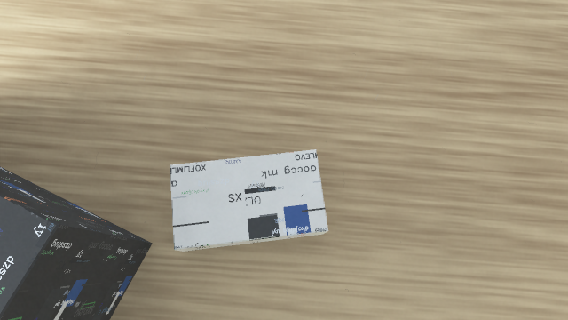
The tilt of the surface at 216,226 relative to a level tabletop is 0°.
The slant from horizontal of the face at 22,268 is 2°.
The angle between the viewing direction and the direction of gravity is 15°.
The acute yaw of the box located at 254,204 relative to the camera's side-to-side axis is 7°.
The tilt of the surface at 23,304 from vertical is 0°.
